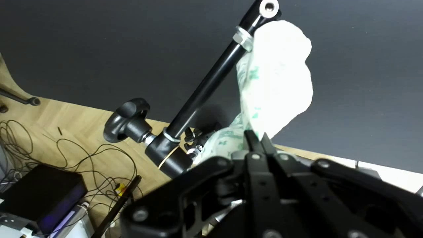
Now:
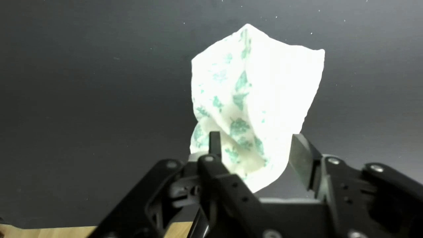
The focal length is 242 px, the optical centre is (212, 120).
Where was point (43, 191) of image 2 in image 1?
[53, 63]
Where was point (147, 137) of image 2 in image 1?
[158, 34]
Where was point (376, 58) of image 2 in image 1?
[400, 9]
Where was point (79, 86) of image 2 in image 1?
out of view
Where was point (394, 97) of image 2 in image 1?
[400, 55]
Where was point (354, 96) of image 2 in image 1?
[364, 44]
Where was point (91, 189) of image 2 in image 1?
[97, 73]
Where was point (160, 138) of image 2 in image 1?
[171, 39]
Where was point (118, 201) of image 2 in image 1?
[120, 90]
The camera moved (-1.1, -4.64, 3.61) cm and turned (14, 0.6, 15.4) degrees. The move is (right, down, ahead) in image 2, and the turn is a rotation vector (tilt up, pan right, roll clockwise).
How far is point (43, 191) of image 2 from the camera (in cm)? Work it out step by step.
In image 1: (53, 63)
Lens distortion: small
With the camera's turn undone = (53, 63) rotated by (-14, -0.6, -15.4) degrees = (49, 167)
Shift in y = 167 - 191 = -24 px
Pixels from centre = 167 - 120 = 47 px
Depth = (focal length * move down - pixels from centre * move ahead) / shift = (242 * (-4.64) - 47 * 3.61) / (-24) = (-1122.88 - 169.67) / (-24) = -1292.55 / (-24) = 53.9 cm
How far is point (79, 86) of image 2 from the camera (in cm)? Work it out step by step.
In image 1: out of view, so can't triangulate
Estimated depth ≈ 43.5 cm
